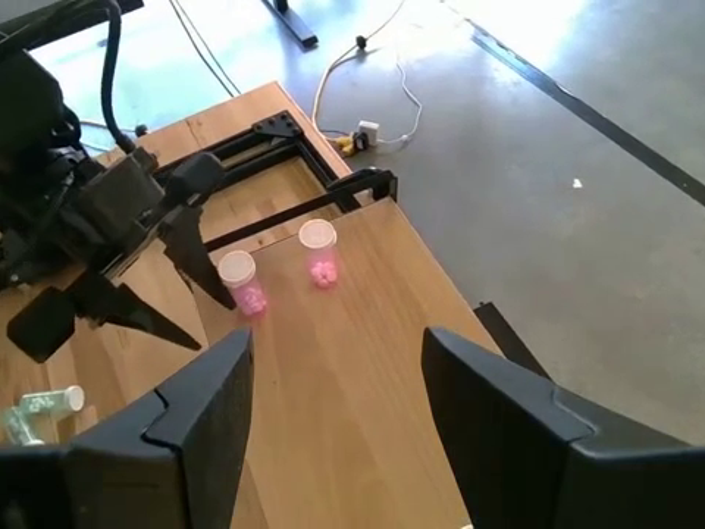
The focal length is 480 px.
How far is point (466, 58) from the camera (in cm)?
214.1
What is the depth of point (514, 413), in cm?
6.9
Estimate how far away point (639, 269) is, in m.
1.443
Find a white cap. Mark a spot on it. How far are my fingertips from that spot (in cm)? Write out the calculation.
Where the fingertips would meet: at (345, 346), depth: about 10.9 cm
White cap: at (237, 263), depth: about 34.6 cm
Forward = object depth - fingertip depth = 34.6 - 10.9 = 23.7 cm
Right of the fingertips: about -5.6 cm
Down from the fingertips: about -1.9 cm
Total distance = sqrt(forward^2 + right^2 + down^2) = sqrt(23.7^2 + (-5.6)^2 + (-1.9)^2) = 24.4 cm
